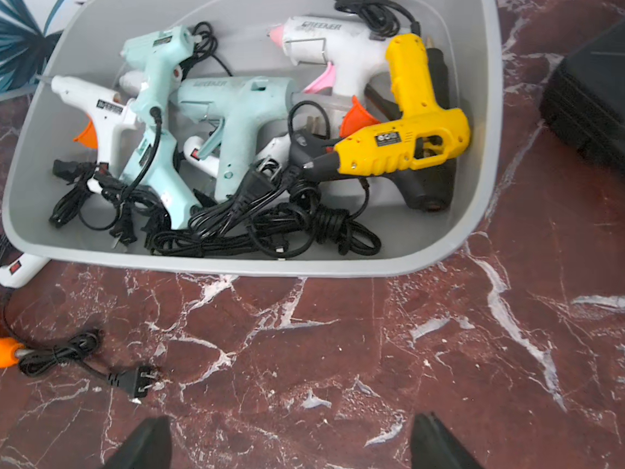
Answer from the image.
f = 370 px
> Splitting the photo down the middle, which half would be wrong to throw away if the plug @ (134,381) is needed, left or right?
left
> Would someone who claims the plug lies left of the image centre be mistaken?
no
